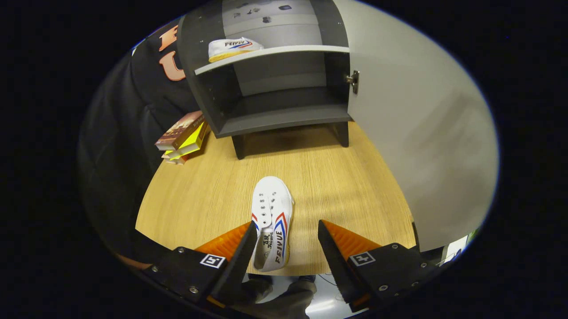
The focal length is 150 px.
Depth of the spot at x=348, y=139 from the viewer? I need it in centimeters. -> It's about 37.9 cm away.
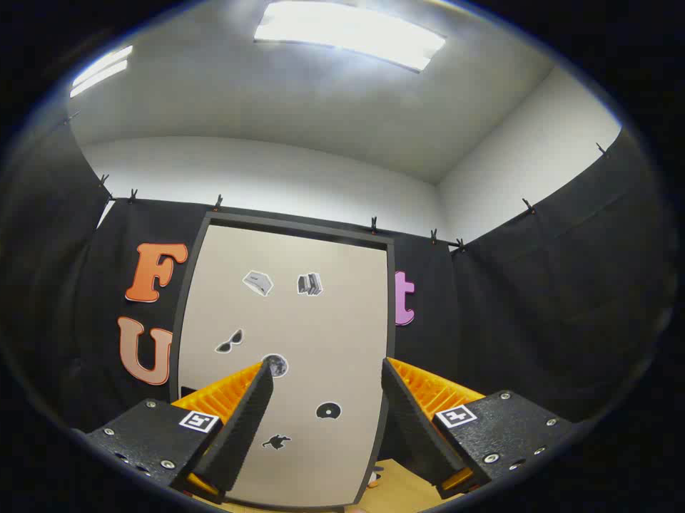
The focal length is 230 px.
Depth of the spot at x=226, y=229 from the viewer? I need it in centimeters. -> It's about 40.6 cm away.
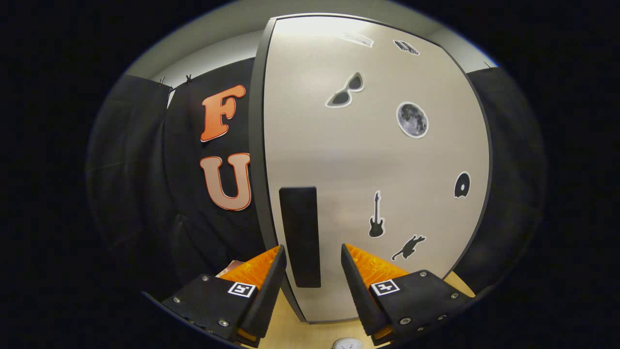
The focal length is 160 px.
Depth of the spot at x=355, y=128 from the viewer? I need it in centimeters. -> It's about 15.3 cm away.
